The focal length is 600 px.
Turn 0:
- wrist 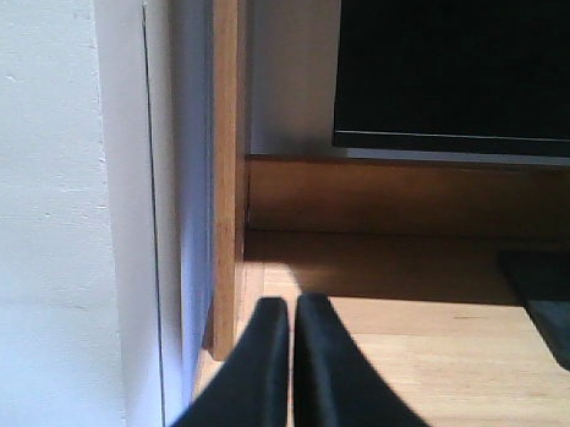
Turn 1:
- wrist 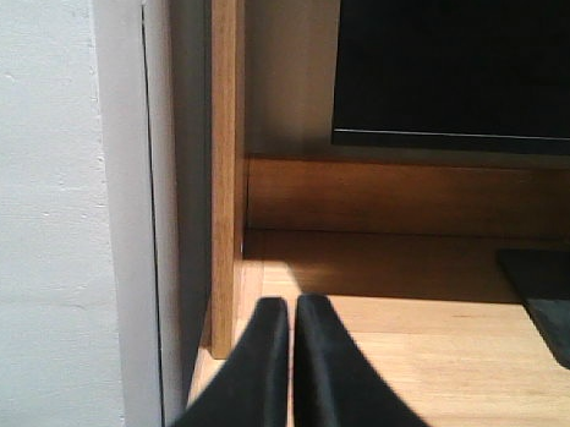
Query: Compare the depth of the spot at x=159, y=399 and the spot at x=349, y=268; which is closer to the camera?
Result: spot at x=159, y=399
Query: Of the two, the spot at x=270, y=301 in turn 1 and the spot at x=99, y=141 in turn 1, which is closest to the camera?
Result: spot at x=270, y=301 in turn 1
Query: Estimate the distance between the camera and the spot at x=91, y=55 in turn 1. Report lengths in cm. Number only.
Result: 34.5
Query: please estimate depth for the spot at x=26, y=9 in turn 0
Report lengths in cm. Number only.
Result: 31.8
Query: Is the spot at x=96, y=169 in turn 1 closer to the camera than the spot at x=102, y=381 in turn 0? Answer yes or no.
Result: Yes
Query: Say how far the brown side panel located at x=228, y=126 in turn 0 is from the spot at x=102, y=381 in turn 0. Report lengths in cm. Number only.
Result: 20.1
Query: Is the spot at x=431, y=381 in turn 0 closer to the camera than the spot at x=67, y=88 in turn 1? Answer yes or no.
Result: No
